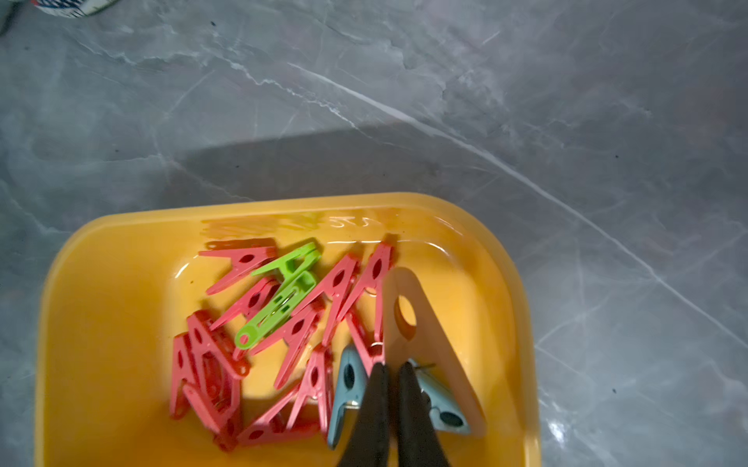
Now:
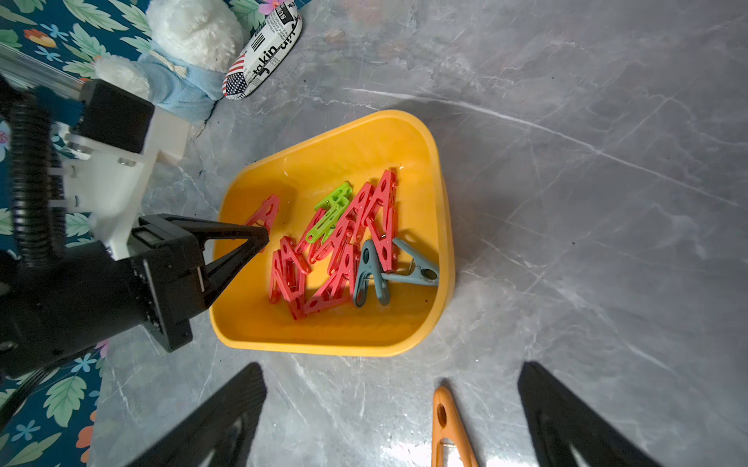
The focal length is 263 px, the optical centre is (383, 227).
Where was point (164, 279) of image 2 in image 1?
out of view
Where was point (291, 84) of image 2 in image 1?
[187, 21]
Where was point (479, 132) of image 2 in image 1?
[509, 209]
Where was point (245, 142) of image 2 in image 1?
[92, 108]
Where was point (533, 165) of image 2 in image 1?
[578, 277]
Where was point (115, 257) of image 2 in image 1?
out of view
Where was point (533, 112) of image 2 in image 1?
[586, 200]
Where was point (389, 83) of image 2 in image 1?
[372, 83]
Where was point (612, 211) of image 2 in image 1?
[663, 360]
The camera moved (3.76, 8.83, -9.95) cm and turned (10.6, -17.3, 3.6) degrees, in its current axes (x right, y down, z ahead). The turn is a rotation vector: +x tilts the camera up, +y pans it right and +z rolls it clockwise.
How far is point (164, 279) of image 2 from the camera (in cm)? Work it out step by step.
Same point in image 1: out of view, so can't triangulate
Estimated depth ≈ 14.8 cm
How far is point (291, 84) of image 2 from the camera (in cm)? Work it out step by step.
Same point in image 1: (187, 21)
Lens distortion: small, but non-square pixels can throw off triangulation
Estimated depth ≈ 37.1 cm
